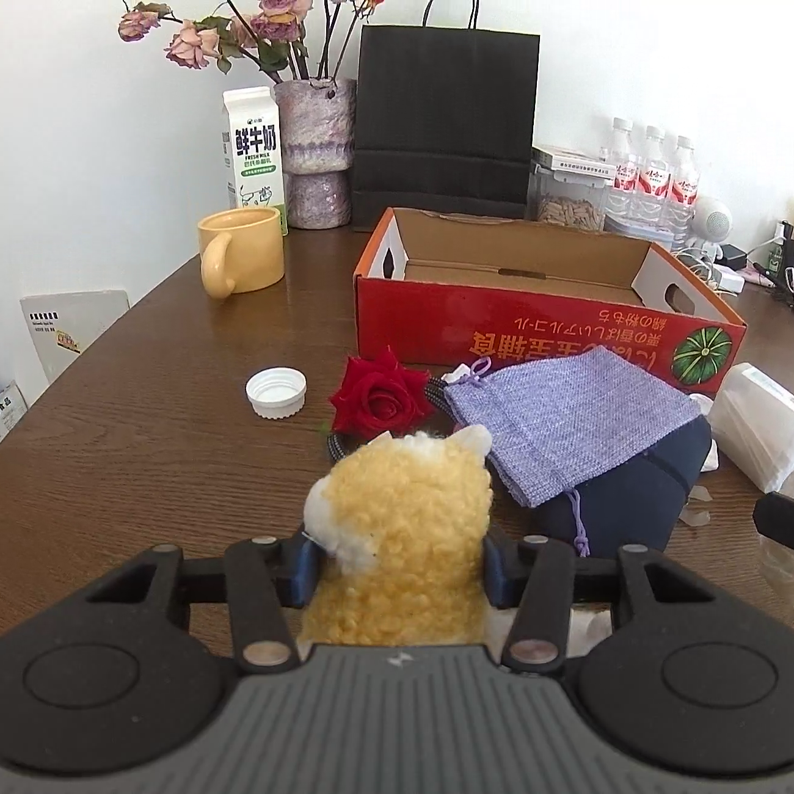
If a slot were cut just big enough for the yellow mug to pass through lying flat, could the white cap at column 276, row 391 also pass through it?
Yes.
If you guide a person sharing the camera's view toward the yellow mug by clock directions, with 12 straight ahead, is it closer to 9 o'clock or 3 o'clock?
9 o'clock.
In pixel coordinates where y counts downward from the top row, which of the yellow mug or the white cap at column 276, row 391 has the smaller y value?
The yellow mug.
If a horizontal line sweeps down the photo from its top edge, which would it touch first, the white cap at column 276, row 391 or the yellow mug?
The yellow mug.
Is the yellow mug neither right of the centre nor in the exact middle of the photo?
Yes.
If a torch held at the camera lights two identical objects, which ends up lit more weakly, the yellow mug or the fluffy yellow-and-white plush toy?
The yellow mug.
